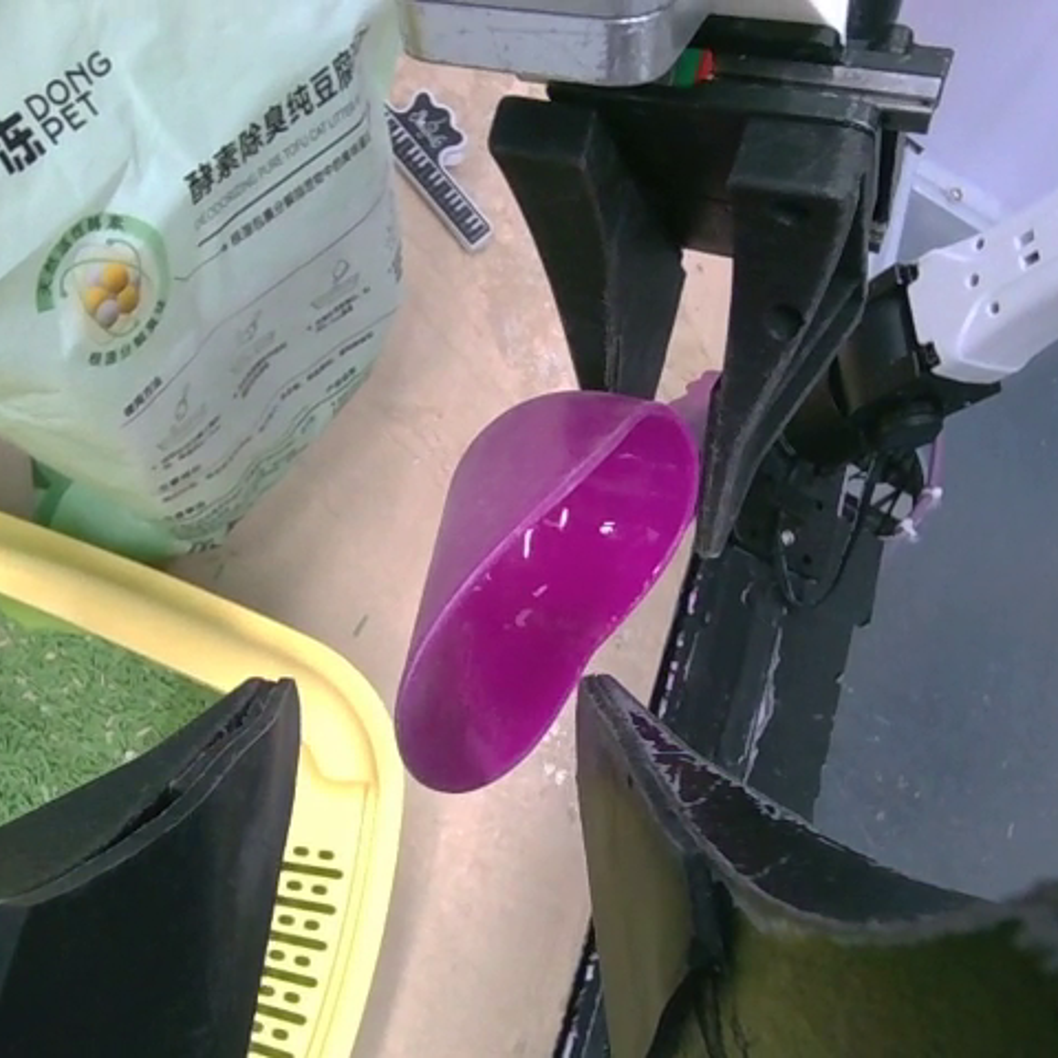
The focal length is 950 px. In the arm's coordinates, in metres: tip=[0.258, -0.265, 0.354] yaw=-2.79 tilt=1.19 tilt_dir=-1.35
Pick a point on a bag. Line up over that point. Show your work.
Bag: at (69, 186)
Spot straight below the gripper: (399, 718)
Offset right in the image ≈ -0.083 m
Offset up in the image ≈ 0.164 m
Image right, in the arm's axes = (cos(yaw), sin(yaw)) = (cos(-2.79), sin(-2.79)) = (-0.939, -0.344)
Image up, in the arm's axes = (-sin(yaw), cos(yaw)) = (0.344, -0.939)
Move = offset right · image right + offset up · image up = -0.083 · (-0.939, -0.344) + 0.164 · (0.344, -0.939) = (0.134, -0.125) m
Goal = tip + move = (0.258, -0.265) + (0.134, -0.125) = (0.392, -0.390) m
Length of the move = √(0.134² + (-0.125)²) = 0.183 m
Lined up before moving (within 0.02 m)? 0.183 ≥ 0.02, so no
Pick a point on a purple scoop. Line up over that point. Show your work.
Purple scoop: at (486, 662)
Spot straight below the gripper: (399, 718)
Offset right in the image ≈ 0.022 m
Offset up in the image ≈ 0.014 m
Image right, in the arm's axes = (cos(yaw), sin(yaw)) = (cos(-2.79), sin(-2.79)) = (-0.939, -0.344)
Image up, in the arm's axes = (-sin(yaw), cos(yaw)) = (0.344, -0.939)
Move = offset right · image right + offset up · image up = 0.022 · (-0.939, -0.344) + 0.014 · (0.344, -0.939) = (-0.016, -0.021) m
Goal = tip + move = (0.258, -0.265) + (-0.016, -0.021) = (0.242, -0.286) m
Length of the move = √((-0.016)² + (-0.021)²) = 0.026 m
Lined up before moving (within 0.02 m)? 0.026 ≥ 0.02, so no
